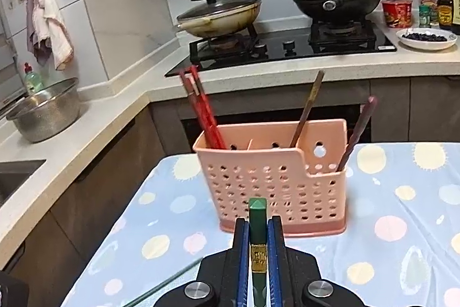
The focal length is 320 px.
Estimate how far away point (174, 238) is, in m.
0.458
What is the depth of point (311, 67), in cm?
83.4
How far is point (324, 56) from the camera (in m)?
0.898
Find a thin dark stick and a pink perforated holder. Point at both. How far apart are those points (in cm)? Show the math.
Thin dark stick: pixel (355, 136), depth ≈ 30.0 cm
Pink perforated holder: pixel (301, 184), depth ≈ 37.9 cm
Gap in the image plane ≈ 7.0 cm
Depth gap = 37.9 - 30.0 = 7.9 cm
Straight-line distance = √(gap in the image plane² + depth gap²) = √(7.0² + 7.9²) = 10.6 cm
